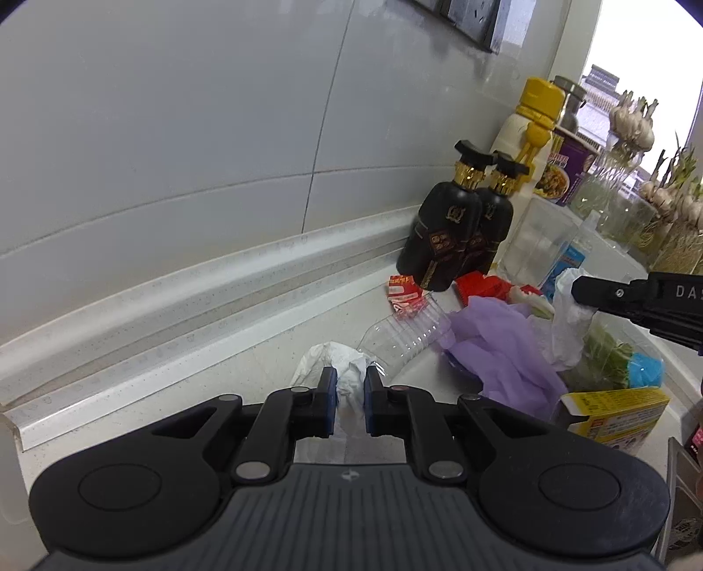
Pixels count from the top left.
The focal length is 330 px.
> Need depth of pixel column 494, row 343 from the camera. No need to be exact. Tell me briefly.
Estimated at 0.21 m.
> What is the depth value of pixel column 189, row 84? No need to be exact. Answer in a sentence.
Pixel column 189, row 84 sits about 0.10 m away.
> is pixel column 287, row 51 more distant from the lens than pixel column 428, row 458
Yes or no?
Yes.
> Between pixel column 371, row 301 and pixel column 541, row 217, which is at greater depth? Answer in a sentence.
Pixel column 541, row 217, it's more distant.
